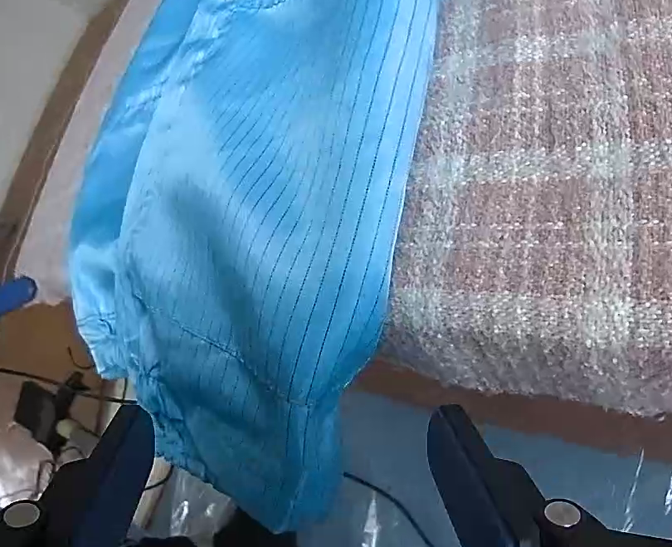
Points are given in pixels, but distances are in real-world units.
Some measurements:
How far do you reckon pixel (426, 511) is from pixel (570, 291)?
0.341 m
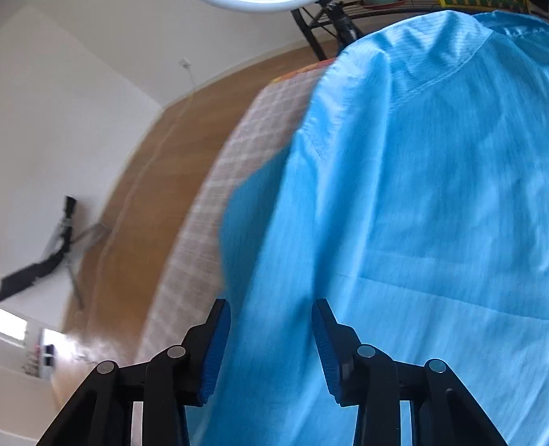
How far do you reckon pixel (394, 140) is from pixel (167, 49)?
1.933 m
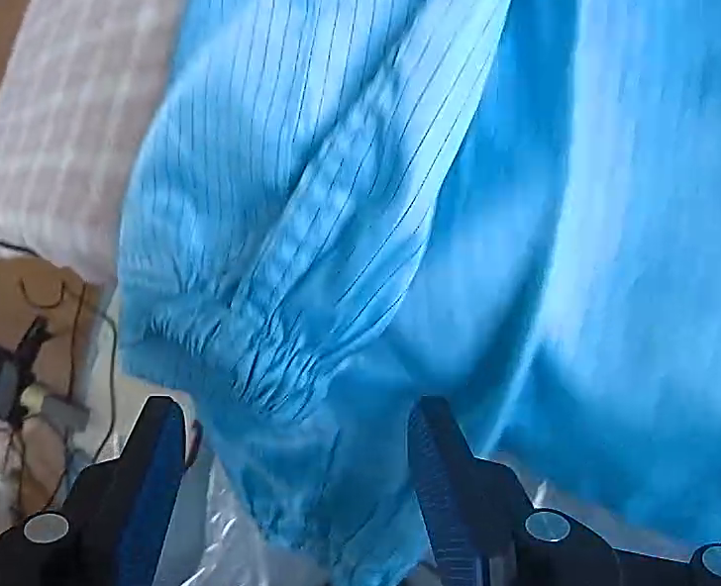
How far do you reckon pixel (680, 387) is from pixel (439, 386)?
0.058 m
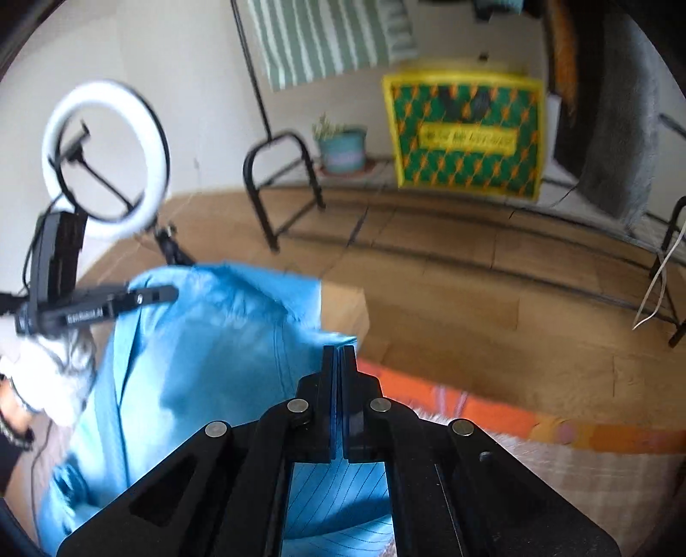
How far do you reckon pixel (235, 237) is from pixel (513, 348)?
1.115 m
